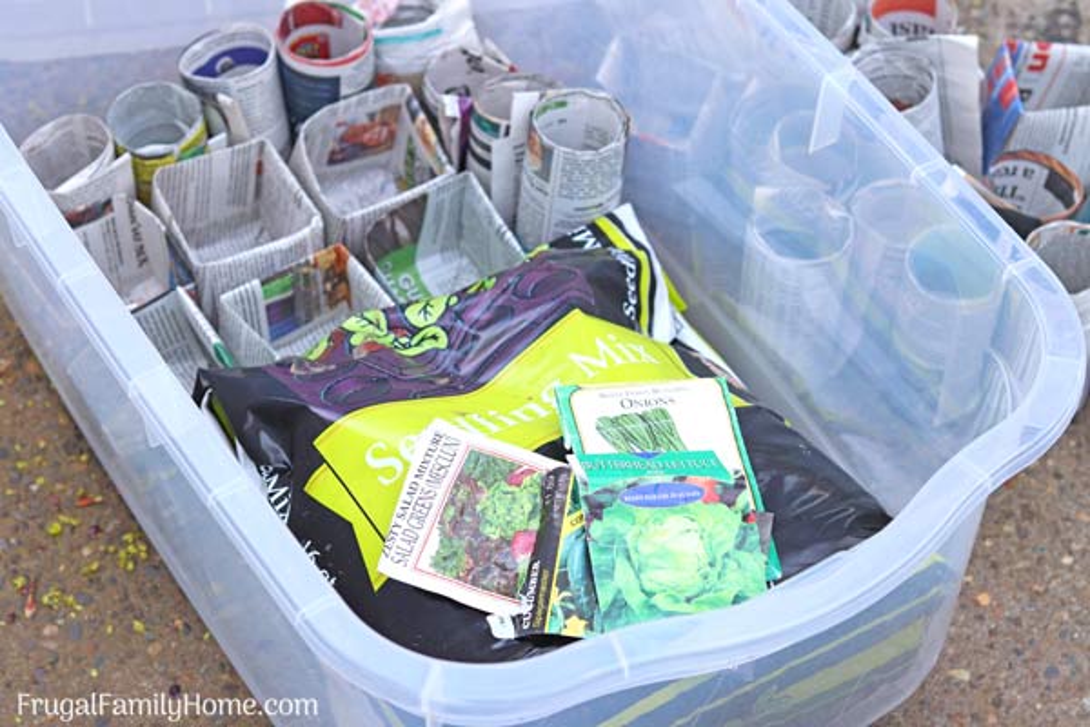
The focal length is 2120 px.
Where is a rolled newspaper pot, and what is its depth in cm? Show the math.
Location: (947, 317)
Edge pixels: (947, 226), (947, 422)
Apparent size = 422 - 226 = 196 px
Actual size: about 9.9 cm
Depth = focal length * actual size / apparent size = 2120 * 9.9 / 196 = 107.1 cm
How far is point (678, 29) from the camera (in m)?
1.181
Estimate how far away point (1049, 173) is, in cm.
122.0
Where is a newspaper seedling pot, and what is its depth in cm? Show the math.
Location: (235, 217)
Edge pixels: (153, 206), (320, 228)
Apparent size = sqrt((320 - 153)^2 + (228 - 206)^2) = 168 px
Actual size: about 9.4 cm
Depth = focal length * actual size / apparent size = 2120 * 9.4 / 168 = 118.6 cm
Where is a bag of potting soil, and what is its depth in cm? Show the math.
Location: (476, 389)
Edge pixels: (258, 471), (700, 362)
Apparent size = sqrt((700 - 258)^2 + (471 - 362)^2) = 455 px
Actual size: about 22.0 cm
Depth = focal length * actual size / apparent size = 2120 * 22.0 / 455 = 102.5 cm
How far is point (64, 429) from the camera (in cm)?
115.6
